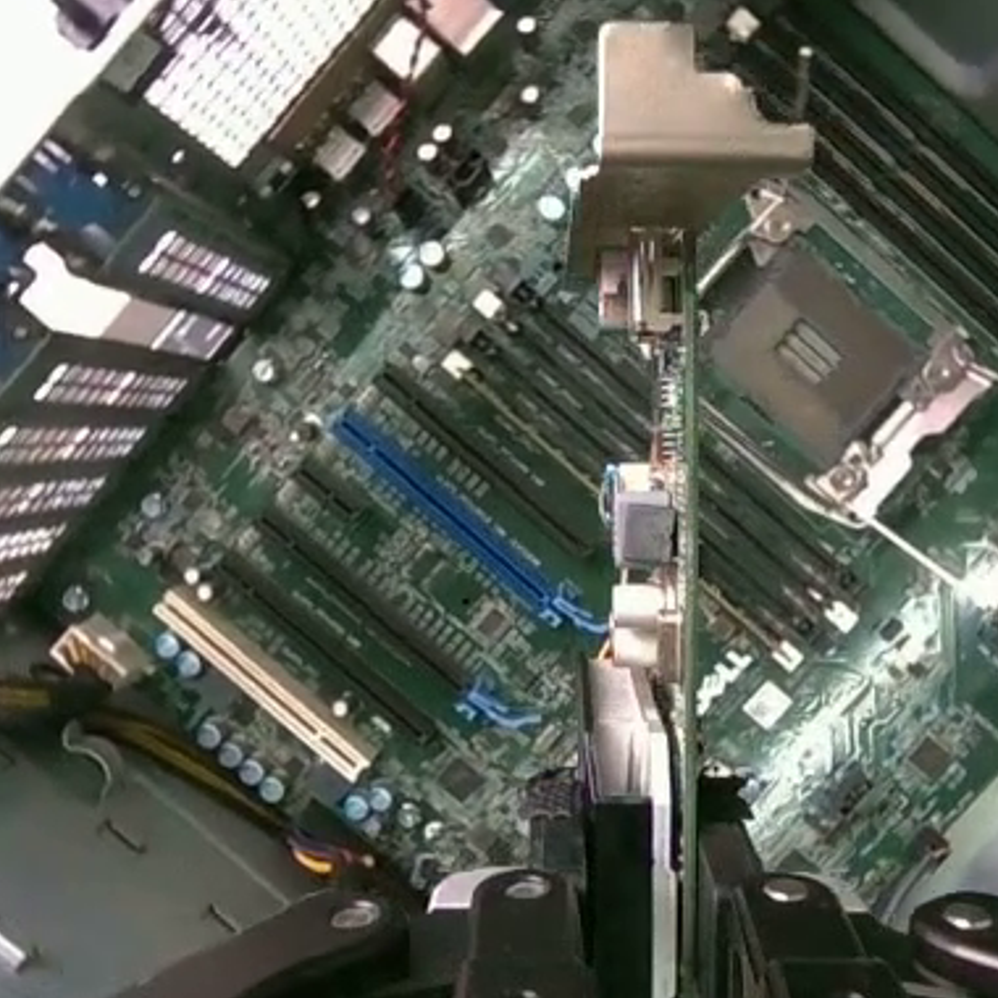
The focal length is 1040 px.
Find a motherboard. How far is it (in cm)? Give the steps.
Position in the image: (959, 481)
Edge pixels: (363, 837), (955, 106)
Size in the image = √((955 - 363)² + (837 - 106)²) = 941 px
Physical size ≈ 30.5 cm
Distance = focal length · physical size / size in the image = 1040 · 30.5 / 941 = 33.7 cm
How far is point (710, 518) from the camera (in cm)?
33.8
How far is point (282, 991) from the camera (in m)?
0.089
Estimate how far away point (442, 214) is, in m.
0.334
